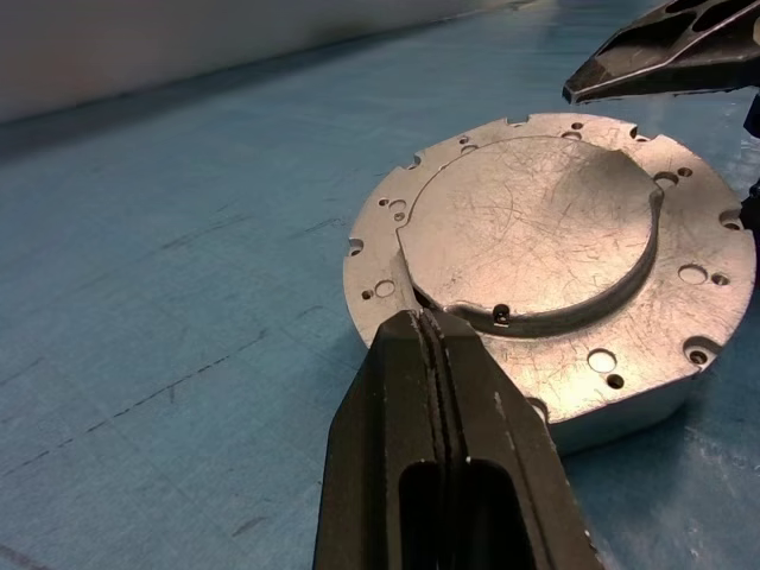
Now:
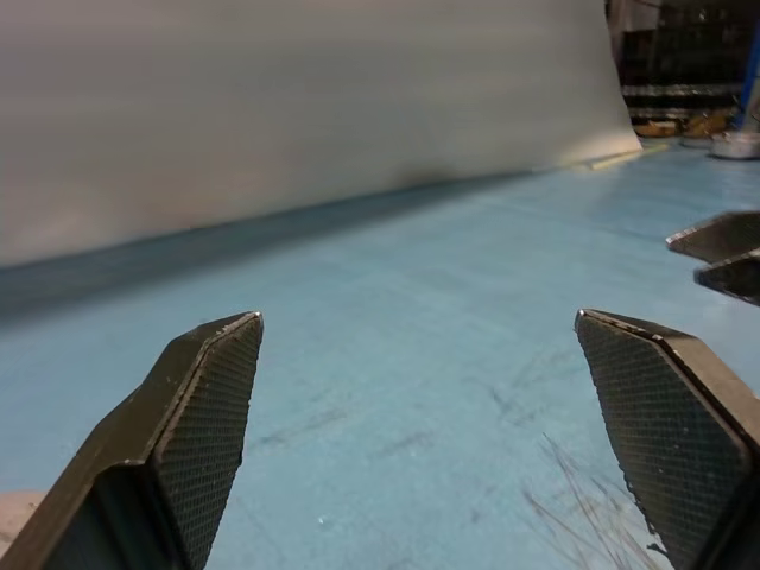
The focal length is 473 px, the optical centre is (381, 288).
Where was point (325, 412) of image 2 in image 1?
[230, 216]
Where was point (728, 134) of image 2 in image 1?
out of view
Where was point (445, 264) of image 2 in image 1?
[361, 95]
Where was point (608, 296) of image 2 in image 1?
[526, 95]
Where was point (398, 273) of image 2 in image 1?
[310, 107]
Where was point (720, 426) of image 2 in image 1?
on the gripper
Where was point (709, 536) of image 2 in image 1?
on the gripper
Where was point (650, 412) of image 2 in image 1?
on the gripper
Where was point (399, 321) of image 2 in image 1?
[310, 141]
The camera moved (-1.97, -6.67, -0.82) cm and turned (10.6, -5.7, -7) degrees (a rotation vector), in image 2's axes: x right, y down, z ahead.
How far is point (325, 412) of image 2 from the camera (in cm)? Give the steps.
In image 1: (230, 216)
Lens distortion: small
Without the rotation = (230, 216) rotated by (-10.6, 5.7, 7) degrees = (286, 290)
Disparity in y = 290 - 412 = -122 px
Pixels from centre = 290 - 288 = 2 px
Depth = (focal length * move down - pixels from centre * move ahead) / disparity = (473 * (-6.67) - 2 * (-0.82)) / (-122) = (-3154.91 - (-1.64)) / (-122) = -3153.27 / (-122) = 25.8 cm
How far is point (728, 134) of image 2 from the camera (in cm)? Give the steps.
In image 1: out of view, so can't triangulate
Depth by eye ~ 90.8 cm
